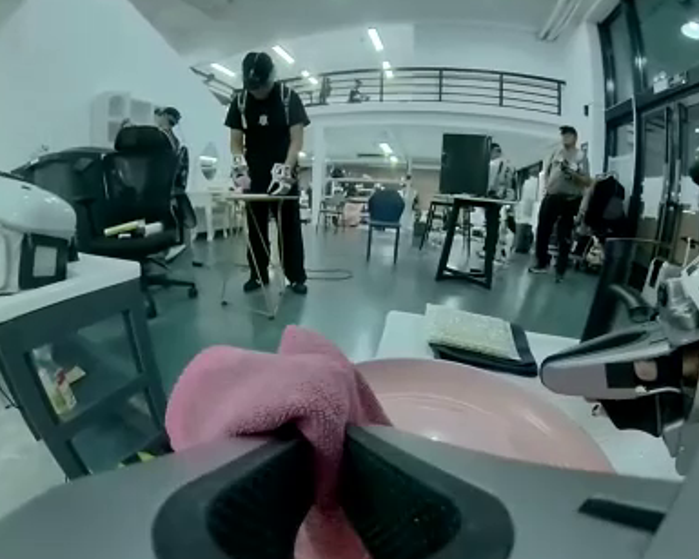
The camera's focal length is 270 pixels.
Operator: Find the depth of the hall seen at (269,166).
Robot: In this image, the depth of the hall seen at (269,166) is roughly 1.61 metres.
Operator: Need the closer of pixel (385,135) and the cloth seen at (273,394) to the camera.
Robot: Between the cloth seen at (273,394) and pixel (385,135), the nearer to the camera turns out to be the cloth seen at (273,394).
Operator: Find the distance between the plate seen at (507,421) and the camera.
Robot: Looking through the camera, the plate seen at (507,421) is about 0.22 metres away.
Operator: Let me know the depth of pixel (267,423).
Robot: Pixel (267,423) sits 0.08 metres from the camera.
